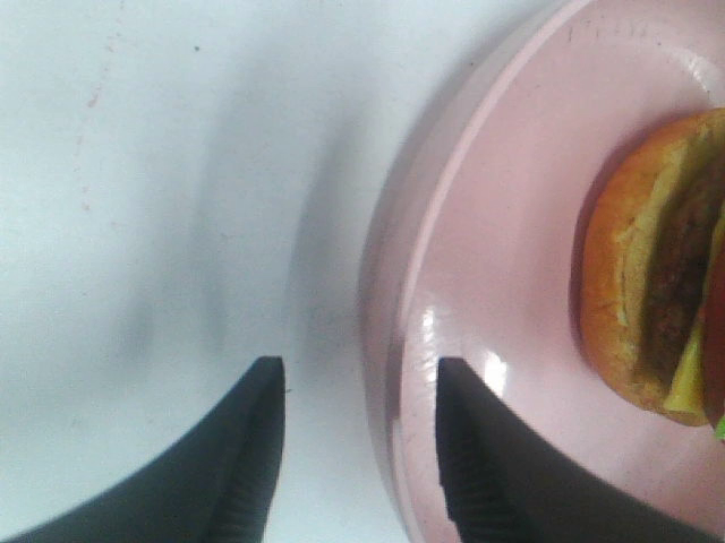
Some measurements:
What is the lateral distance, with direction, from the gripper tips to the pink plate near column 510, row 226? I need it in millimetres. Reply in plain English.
Laterally, the pink plate near column 510, row 226 lies away from the gripper tips by 47 millimetres right.
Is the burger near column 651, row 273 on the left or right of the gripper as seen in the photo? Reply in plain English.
To reach the burger near column 651, row 273, the hand has to go right.
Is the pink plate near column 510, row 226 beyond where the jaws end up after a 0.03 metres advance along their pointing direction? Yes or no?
Yes.
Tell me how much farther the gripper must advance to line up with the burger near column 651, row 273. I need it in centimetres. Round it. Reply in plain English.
Looking down the gripper's axis, the fingertips are behind the burger near column 651, row 273 by 5 centimetres.
